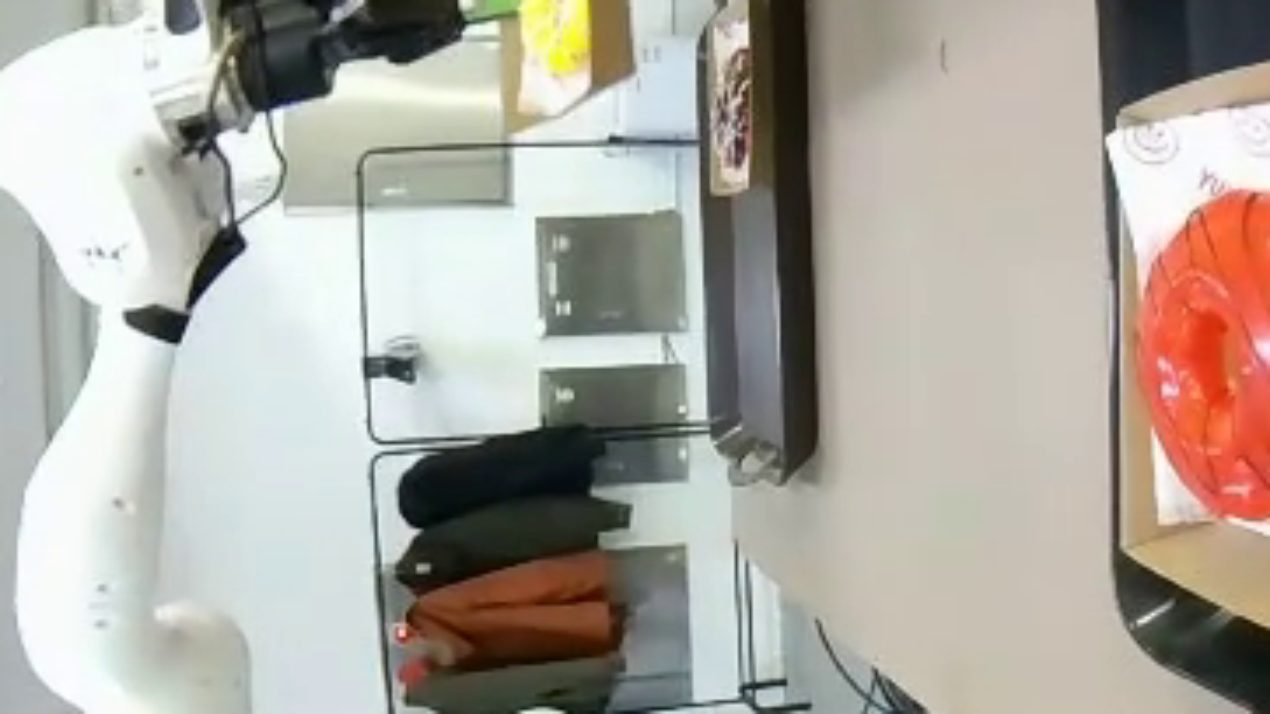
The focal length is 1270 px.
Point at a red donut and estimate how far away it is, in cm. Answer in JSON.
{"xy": [1261, 348], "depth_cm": 31.8}
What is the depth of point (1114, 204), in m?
0.415
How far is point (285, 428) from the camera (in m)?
3.771
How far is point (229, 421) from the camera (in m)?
3.707
